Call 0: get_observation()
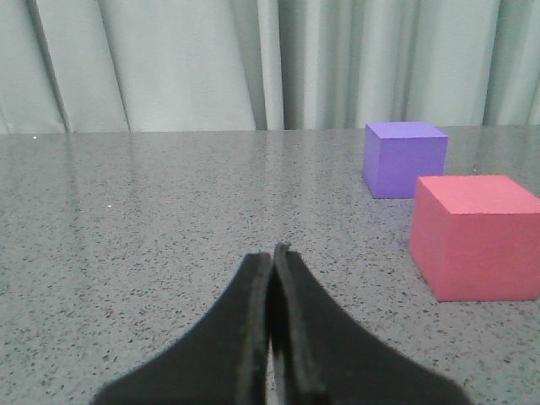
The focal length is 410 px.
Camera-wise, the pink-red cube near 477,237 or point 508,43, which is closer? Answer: the pink-red cube near 477,237
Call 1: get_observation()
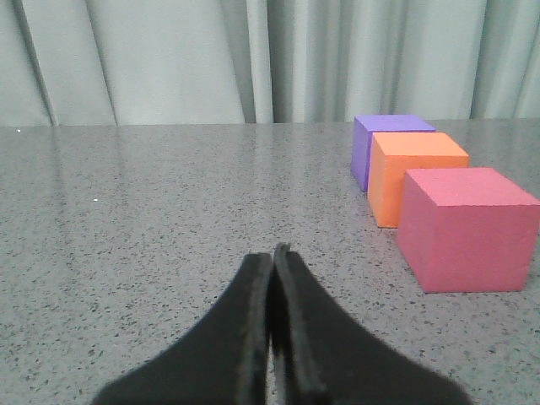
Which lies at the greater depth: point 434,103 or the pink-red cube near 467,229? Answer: point 434,103
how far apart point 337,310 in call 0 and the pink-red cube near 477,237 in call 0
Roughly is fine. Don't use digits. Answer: eighteen centimetres
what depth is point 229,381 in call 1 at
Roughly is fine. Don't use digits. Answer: six centimetres
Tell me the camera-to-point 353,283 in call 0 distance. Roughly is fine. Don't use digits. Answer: twenty-seven centimetres
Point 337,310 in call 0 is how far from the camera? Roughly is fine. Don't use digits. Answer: eight centimetres
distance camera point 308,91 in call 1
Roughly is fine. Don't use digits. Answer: sixty-five centimetres
